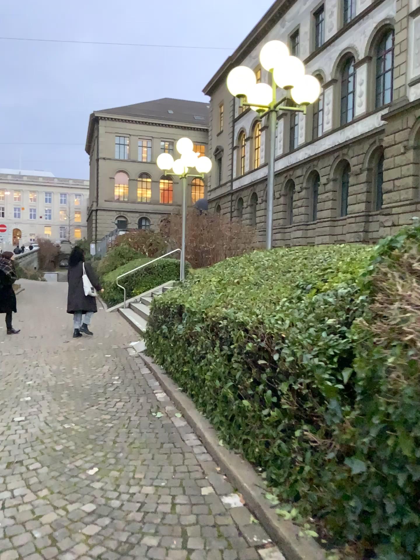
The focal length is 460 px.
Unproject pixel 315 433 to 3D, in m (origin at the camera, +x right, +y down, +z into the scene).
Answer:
(0.57, 0.85, 2.47)

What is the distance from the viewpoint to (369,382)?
2.19 meters

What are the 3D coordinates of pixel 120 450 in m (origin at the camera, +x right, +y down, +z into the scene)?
(-0.67, 1.34, 3.51)

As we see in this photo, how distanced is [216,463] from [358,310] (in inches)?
57.1

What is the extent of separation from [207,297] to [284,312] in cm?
162

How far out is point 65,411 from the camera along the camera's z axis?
4.38 meters

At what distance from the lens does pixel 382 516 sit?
6.11 ft

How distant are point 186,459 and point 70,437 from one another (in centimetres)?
104

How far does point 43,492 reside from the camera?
2869 millimetres

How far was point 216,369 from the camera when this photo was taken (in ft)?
12.2

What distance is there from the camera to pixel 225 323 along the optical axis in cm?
389

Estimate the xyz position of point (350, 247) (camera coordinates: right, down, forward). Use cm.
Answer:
(127, -24, 419)

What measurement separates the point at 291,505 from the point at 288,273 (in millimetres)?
2197

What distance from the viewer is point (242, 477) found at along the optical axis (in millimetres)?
2990

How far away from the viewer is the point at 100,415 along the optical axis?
4258 millimetres

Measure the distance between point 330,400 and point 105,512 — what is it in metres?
1.44

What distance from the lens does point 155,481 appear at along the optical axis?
302 cm

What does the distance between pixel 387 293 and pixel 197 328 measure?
2.45m
